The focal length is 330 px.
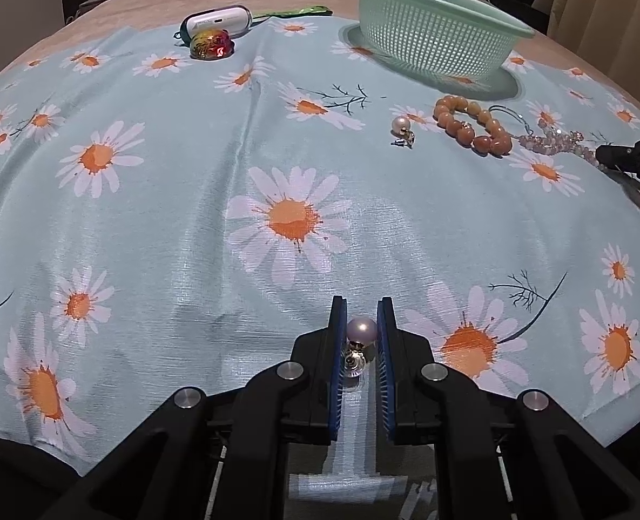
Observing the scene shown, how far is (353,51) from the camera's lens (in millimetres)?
280

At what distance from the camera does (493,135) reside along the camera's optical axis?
219 millimetres

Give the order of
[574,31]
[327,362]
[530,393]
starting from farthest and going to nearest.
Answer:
[574,31], [327,362], [530,393]

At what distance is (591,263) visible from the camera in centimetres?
15.0

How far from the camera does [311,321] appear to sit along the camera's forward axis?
13.1 centimetres

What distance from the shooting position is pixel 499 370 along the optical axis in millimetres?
122

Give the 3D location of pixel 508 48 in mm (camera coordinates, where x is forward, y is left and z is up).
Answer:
(235, -179, 203)

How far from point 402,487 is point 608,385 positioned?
123 millimetres

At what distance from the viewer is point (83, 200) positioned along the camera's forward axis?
145 mm

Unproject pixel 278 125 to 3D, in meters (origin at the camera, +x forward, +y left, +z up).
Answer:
(0.190, 0.027, 0.081)

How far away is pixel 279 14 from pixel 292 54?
141 mm

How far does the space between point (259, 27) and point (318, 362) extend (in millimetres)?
381

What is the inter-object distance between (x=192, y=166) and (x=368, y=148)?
0.099 metres

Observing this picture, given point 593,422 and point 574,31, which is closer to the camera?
point 593,422

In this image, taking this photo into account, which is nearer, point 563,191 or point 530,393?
point 530,393

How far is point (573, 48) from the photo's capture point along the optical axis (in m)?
1.031

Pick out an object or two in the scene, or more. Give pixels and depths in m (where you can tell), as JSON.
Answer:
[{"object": "white case", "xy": [217, 22], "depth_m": 0.285}, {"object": "pearl earring", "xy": [362, 330], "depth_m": 0.115}, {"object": "green mesh basket", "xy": [431, 41]}, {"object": "bracelet", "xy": [485, 142]}]

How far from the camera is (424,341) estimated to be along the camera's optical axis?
0.305 ft
